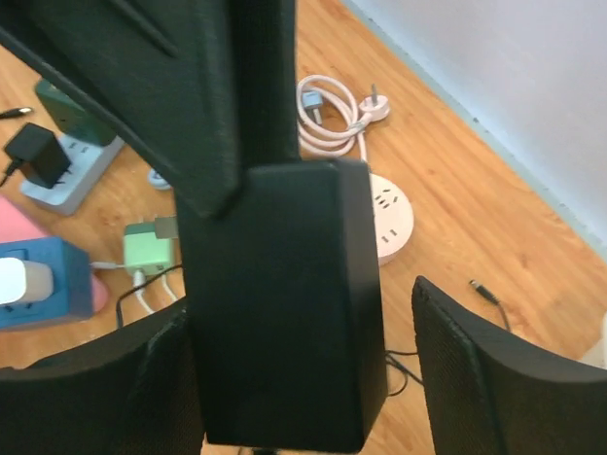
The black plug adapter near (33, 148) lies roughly 34 cm from the fingertips.
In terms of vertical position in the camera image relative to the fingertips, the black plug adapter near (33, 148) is further up.
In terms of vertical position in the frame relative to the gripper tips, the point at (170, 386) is further down.
